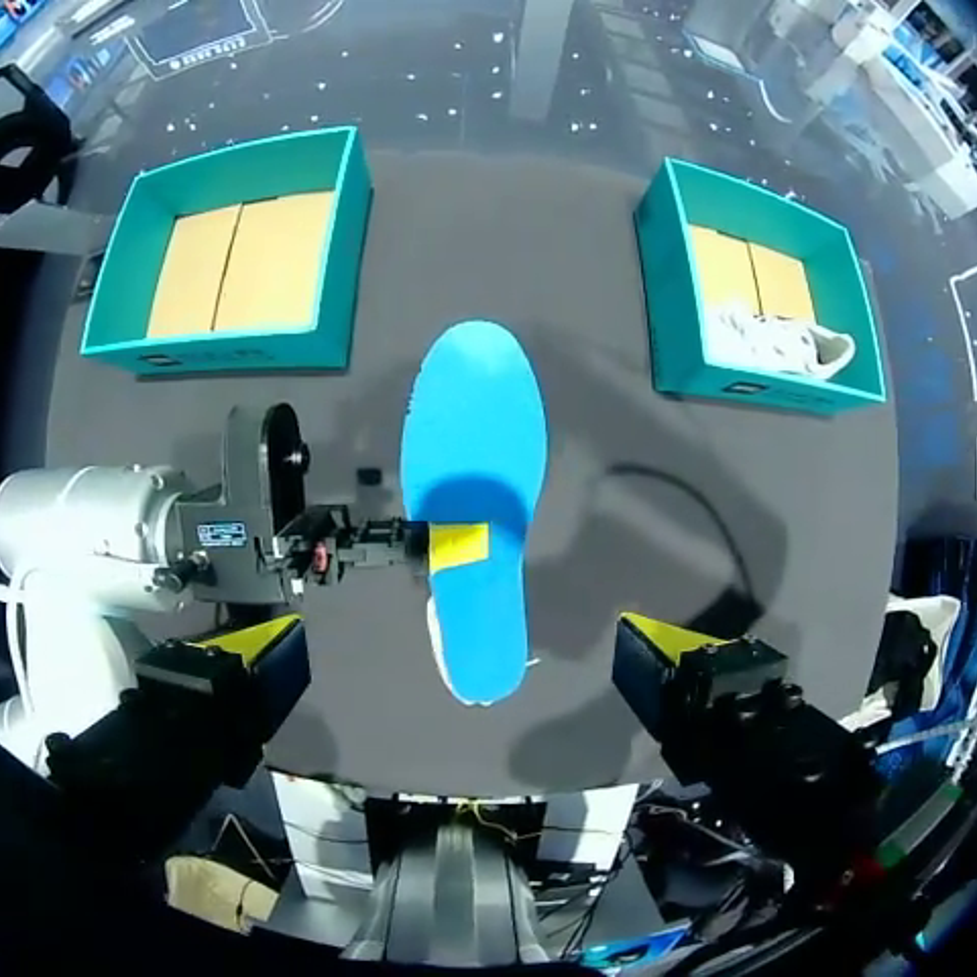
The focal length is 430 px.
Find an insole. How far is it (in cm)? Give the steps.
Position in the image: (473, 463)
Edge pixels: (406, 506), (531, 517)
Span in the image = sqrt((531 - 406)^2 + (517 - 506)^2) = 125 px
Real span: about 7.7 cm
Distance from the camera = focal length * real span / span in the image = 430 * 7.7 / 125 = 26.5 cm
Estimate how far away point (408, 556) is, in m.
0.230
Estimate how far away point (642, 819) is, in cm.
115.9
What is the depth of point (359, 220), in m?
0.506
